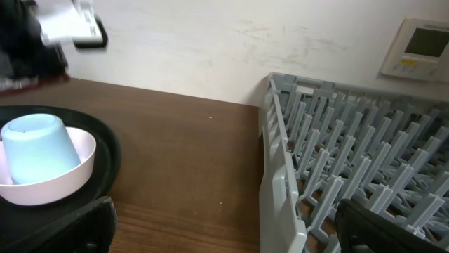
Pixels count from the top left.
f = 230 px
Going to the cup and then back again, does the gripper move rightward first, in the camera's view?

No

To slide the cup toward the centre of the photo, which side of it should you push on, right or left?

Left

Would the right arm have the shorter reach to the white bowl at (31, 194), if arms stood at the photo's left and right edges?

No

